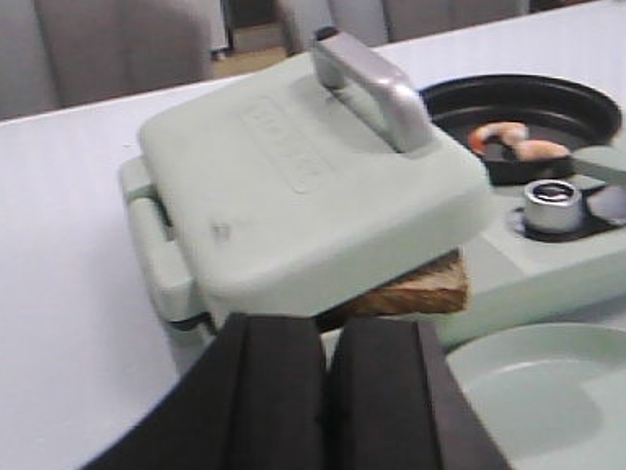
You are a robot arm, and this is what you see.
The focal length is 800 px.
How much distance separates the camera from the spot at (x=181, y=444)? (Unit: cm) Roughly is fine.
8
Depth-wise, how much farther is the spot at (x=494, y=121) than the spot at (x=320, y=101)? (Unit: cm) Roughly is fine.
12
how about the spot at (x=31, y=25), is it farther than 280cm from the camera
no
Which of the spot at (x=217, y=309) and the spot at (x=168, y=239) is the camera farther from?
spot at (x=168, y=239)
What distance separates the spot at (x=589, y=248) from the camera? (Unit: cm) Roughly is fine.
46
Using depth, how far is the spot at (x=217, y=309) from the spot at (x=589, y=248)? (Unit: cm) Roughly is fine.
22
